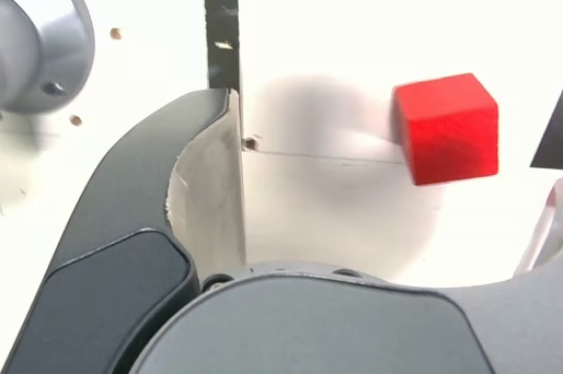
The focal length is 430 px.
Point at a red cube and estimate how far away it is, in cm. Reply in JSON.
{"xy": [447, 116], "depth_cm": 19.8}
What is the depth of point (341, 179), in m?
0.27
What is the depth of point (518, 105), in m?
0.23
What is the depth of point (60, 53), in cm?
24.1
